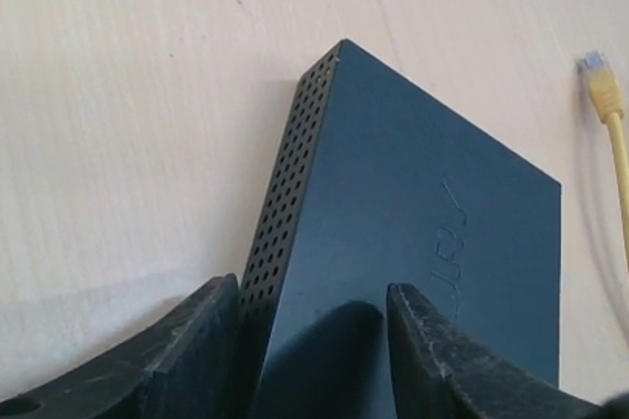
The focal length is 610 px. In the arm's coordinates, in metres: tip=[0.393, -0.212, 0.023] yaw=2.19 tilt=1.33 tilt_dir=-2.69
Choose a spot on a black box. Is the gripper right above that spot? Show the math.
Black box: pixel (390, 192)
Spot straight below the gripper: (314, 294)
Error right in the image ≈ 0.018 m
Error up in the image ≈ 0.028 m
Image right, in the arm's axes = (cos(yaw), sin(yaw)) = (cos(2.19), sin(2.19)) = (-0.580, 0.814)
Image up, in the arm's axes = (-sin(yaw), cos(yaw)) = (-0.814, -0.580)
Move = error right × image right + error up × image up = 0.018 × (-0.580, 0.814) + 0.028 × (-0.814, -0.580) = (-0.033, -0.002) m
Target = tip + move = (0.393, -0.212) + (-0.033, -0.002) = (0.360, -0.214) m
Length of the move = √((-0.033)² + (-0.002)²) = 0.033 m
Lined up (within 0.02 m)? 0.033 ≥ 0.02, so no
